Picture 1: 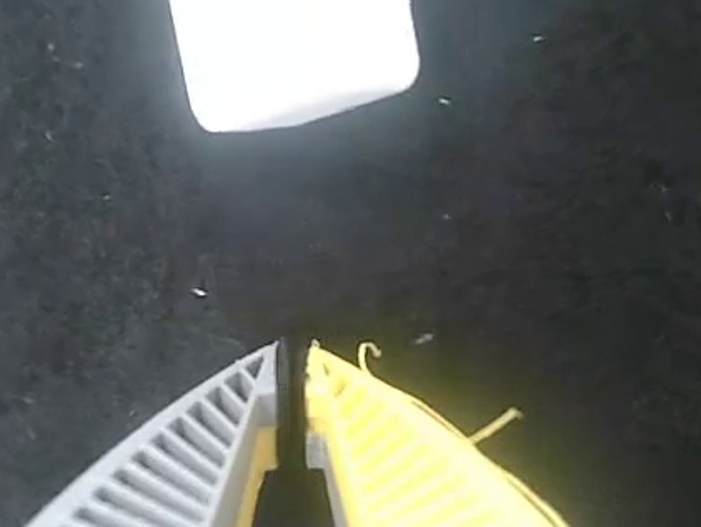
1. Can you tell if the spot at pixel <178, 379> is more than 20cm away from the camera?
No.
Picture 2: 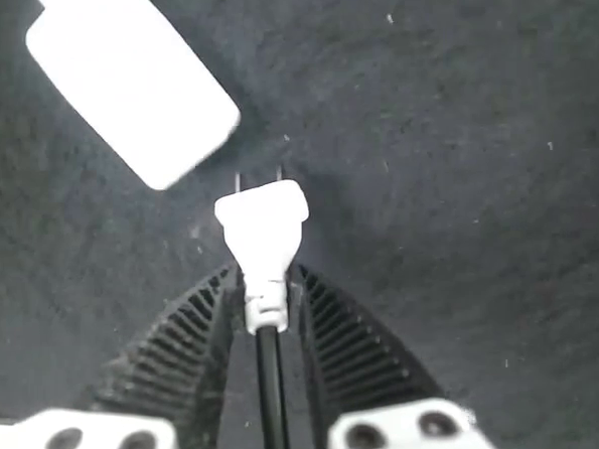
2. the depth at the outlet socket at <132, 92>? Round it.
11cm.
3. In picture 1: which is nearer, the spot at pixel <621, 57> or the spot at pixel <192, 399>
The spot at pixel <192, 399>.
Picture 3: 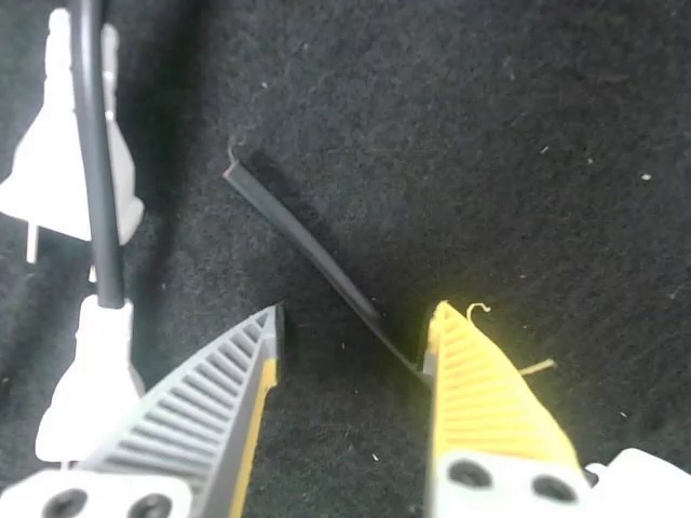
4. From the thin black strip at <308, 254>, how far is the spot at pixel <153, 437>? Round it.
5cm.
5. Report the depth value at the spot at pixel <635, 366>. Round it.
13cm.
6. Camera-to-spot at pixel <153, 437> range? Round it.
8cm.
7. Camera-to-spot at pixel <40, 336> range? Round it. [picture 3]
12cm.
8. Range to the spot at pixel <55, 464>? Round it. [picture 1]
13cm.
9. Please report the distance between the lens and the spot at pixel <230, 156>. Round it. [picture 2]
14cm.
